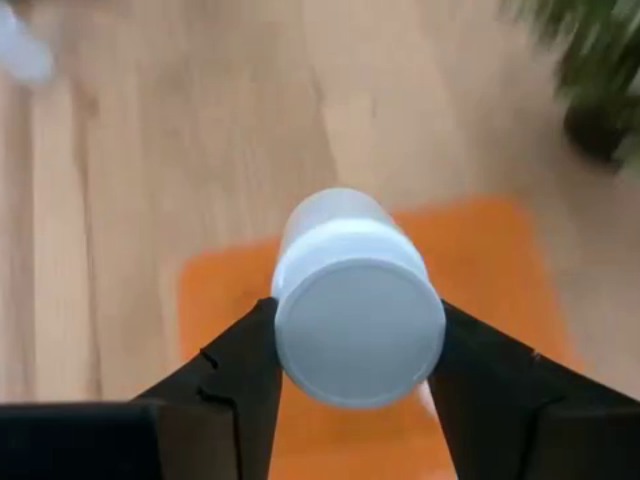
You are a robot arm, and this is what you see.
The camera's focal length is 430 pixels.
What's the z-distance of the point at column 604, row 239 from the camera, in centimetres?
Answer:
27.7 centimetres.
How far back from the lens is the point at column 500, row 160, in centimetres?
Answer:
Estimated at 30.1 centimetres.
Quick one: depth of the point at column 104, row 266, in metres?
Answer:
0.305 metres, roughly.
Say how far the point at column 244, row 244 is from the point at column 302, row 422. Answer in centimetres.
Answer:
It comes to 12.2 centimetres.
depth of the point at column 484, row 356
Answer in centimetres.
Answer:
I'd estimate 7.3 centimetres.
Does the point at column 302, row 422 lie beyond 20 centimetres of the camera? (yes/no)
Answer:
Yes.
